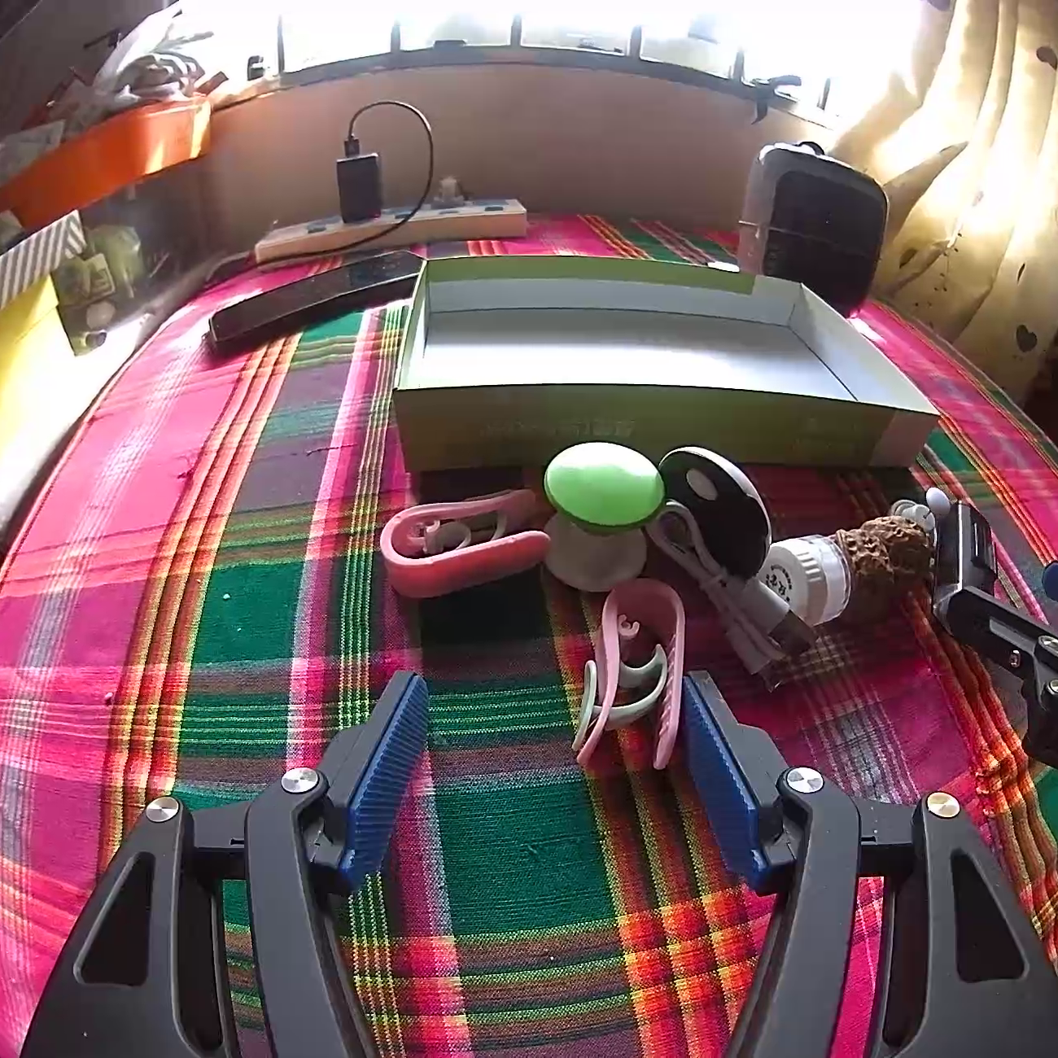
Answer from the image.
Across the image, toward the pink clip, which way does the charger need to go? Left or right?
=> right
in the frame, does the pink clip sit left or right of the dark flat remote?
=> right
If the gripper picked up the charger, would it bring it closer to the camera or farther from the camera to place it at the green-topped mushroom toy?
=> closer
